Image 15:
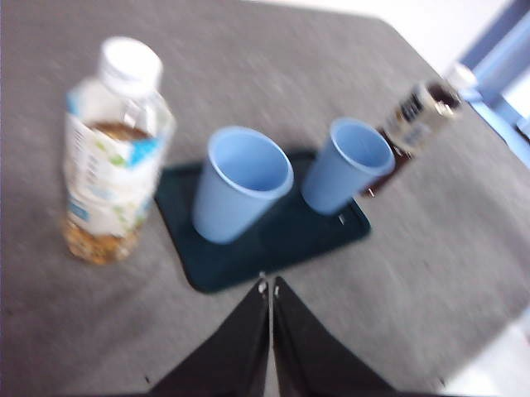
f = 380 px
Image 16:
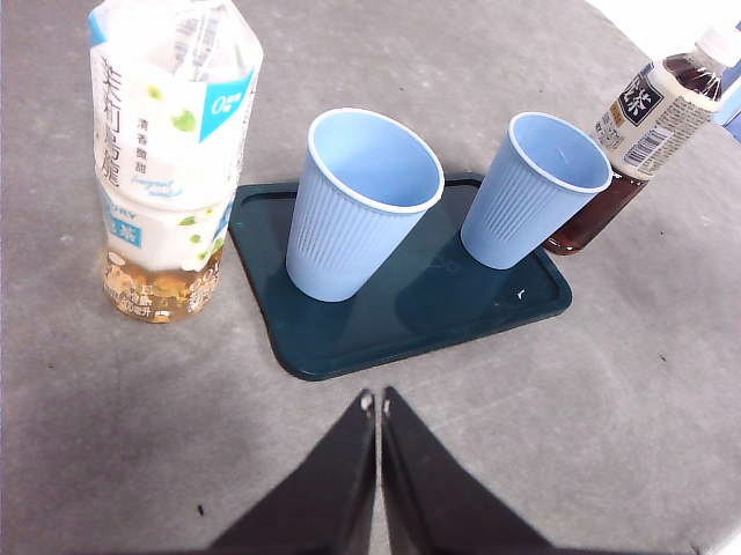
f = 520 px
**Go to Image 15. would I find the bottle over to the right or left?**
left

